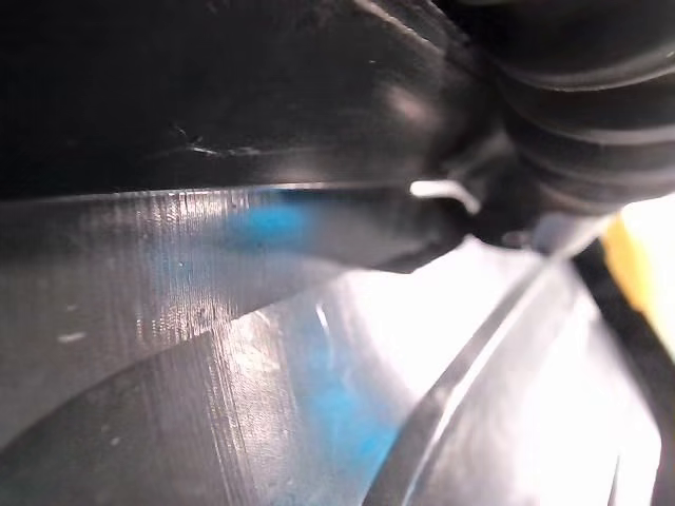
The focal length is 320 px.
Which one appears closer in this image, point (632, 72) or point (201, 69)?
point (632, 72)

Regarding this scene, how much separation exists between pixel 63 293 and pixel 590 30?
9.6 centimetres

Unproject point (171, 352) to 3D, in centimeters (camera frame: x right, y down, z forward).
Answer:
(-3.6, 1.8, 6.6)

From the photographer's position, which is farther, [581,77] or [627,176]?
[627,176]

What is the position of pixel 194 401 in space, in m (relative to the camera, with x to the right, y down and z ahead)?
(-0.032, 0.028, 0.066)

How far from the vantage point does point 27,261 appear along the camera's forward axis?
4.9 cm

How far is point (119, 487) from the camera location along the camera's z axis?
7.2 cm

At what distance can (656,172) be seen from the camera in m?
0.066

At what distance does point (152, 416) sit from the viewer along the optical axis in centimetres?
6.3

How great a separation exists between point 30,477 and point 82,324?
2.6 centimetres

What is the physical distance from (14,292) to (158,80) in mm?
44

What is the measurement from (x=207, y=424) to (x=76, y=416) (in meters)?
0.023

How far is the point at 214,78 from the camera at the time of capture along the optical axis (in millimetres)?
75

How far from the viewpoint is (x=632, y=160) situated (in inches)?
2.76

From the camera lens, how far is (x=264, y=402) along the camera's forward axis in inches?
2.95

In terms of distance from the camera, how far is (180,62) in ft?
0.220

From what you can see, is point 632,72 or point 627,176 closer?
point 632,72

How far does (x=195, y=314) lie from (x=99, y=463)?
0.129ft

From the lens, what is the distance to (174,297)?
0.209 ft

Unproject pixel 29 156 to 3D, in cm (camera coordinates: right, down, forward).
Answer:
(-4.7, -1.6, 4.6)
